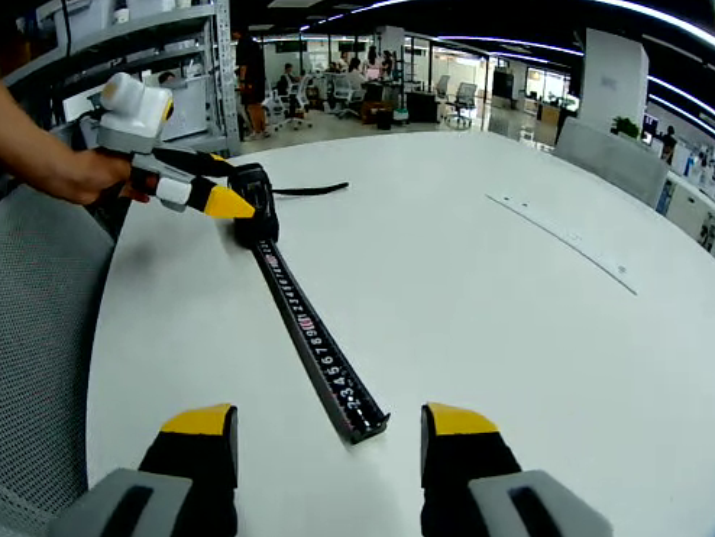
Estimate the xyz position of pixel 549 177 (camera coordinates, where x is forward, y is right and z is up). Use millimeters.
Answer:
(613, 469, 216)

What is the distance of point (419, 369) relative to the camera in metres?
0.212

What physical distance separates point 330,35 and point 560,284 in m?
6.772

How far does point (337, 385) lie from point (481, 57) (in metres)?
7.206

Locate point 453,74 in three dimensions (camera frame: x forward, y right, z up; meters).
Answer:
(5.134, 2.053, 3.931)

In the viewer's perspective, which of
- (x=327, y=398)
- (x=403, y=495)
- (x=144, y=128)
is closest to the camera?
(x=403, y=495)

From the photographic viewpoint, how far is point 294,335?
229 mm

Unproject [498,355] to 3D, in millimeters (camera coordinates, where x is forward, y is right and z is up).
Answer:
(220, 114, -69)

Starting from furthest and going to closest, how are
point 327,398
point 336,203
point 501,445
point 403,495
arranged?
point 336,203 > point 327,398 > point 403,495 > point 501,445

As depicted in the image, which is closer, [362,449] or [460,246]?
[362,449]

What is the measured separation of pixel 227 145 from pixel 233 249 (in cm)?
87.2

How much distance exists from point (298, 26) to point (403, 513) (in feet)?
22.899

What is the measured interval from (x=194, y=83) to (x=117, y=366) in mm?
1212

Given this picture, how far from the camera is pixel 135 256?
316 mm

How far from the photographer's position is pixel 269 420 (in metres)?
0.174

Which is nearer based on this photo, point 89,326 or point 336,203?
point 89,326

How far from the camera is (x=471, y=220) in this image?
40.2 cm

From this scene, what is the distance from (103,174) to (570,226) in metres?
0.629

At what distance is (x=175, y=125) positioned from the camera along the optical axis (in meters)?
0.999

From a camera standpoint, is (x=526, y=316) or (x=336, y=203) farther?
(x=336, y=203)

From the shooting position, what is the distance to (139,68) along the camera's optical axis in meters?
1.541

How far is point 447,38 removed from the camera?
4876mm

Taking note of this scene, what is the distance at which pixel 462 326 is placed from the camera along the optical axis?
0.247 metres
